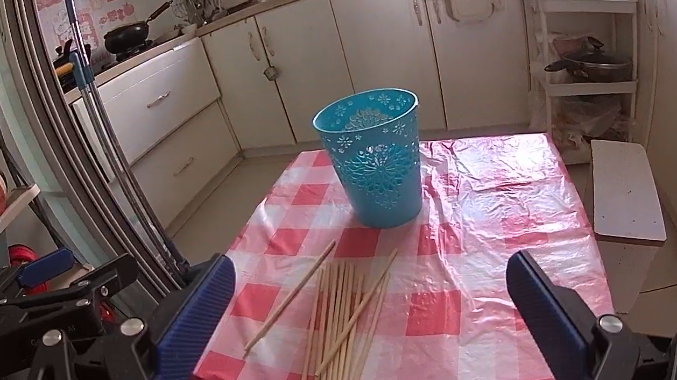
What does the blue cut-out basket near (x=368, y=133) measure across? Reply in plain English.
It's about 10.9 cm across.
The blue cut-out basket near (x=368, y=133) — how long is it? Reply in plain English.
Approximately 19.1 cm.
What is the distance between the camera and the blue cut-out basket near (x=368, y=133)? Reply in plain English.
Approximately 36.4 cm.
